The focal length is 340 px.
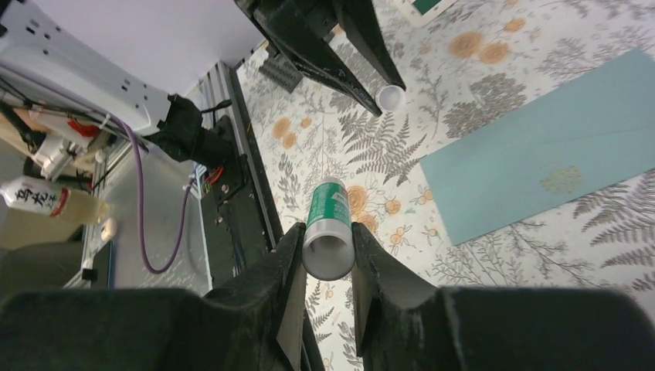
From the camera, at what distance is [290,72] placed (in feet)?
1.946

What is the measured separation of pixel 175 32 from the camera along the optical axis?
0.726 meters

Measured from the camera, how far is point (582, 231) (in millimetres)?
276

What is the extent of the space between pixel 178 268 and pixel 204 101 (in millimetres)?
388

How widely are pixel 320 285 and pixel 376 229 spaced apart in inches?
3.82

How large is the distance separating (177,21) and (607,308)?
0.852 metres

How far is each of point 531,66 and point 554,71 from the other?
0.023 meters

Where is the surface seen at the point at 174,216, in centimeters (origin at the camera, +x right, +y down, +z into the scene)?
(-31.1, 5.3, 66.1)

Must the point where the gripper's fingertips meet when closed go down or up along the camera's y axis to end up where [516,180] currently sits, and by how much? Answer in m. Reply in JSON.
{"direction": "up", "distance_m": 0.027}

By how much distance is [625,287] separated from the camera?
0.249 meters

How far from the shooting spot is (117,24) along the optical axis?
0.677 meters

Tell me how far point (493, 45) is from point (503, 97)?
75 mm

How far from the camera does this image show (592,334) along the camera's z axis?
3.0 centimetres

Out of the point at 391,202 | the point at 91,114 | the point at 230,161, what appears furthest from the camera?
the point at 91,114

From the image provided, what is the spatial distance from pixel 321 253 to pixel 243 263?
40.9cm

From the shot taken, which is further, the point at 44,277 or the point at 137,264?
the point at 44,277

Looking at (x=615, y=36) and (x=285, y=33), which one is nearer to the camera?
(x=285, y=33)

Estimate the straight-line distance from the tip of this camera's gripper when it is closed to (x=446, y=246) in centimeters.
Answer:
22.5

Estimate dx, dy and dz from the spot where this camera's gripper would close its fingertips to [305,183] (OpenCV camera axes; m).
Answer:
(-0.036, -0.027, 0.335)

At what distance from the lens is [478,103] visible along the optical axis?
0.372 meters

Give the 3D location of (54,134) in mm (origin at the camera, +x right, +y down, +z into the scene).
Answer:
(-1042, -205, 1245)

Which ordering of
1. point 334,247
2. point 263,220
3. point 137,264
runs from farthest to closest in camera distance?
point 137,264, point 263,220, point 334,247

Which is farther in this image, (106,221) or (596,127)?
(106,221)

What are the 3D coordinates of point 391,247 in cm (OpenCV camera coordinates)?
(6.7, 6.5, 37.1)

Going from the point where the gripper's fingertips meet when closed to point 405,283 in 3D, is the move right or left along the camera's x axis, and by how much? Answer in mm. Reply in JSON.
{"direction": "right", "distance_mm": 19}

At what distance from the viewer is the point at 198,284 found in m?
0.538

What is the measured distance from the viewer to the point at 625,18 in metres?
0.316
